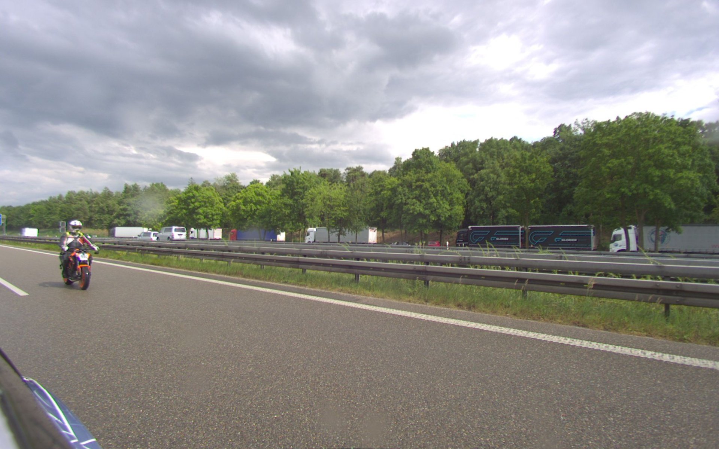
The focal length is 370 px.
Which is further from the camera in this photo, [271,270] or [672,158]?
[672,158]

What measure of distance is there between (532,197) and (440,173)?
9.91 m

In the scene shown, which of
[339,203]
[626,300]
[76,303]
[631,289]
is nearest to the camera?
[631,289]

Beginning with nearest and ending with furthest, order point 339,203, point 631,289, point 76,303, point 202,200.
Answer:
1. point 631,289
2. point 76,303
3. point 339,203
4. point 202,200

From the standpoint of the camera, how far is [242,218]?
60.7 meters

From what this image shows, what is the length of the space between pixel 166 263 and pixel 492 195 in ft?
175

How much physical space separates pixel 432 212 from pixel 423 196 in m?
1.96

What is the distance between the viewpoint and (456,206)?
4425 cm

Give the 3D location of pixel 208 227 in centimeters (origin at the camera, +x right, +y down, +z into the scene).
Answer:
(-3037, 92, 7821)

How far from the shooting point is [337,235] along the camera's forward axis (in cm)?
6041

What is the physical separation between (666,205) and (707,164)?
3.88 metres

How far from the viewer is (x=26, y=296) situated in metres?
8.45

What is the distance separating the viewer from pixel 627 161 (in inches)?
1121

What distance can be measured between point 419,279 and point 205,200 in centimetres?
7321

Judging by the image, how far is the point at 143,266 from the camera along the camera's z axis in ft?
51.0

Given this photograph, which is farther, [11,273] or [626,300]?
[11,273]

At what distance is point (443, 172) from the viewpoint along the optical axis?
45.3 meters

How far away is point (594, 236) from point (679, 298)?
4849 centimetres

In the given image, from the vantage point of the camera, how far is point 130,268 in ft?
49.0

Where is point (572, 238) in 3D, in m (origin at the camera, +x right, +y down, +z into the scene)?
(27.95, 1.93, 47.87)

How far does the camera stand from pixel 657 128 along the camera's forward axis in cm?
2832

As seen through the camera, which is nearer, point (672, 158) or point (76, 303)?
point (76, 303)

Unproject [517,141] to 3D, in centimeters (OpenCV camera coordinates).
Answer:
(3364, -1626, 7679)
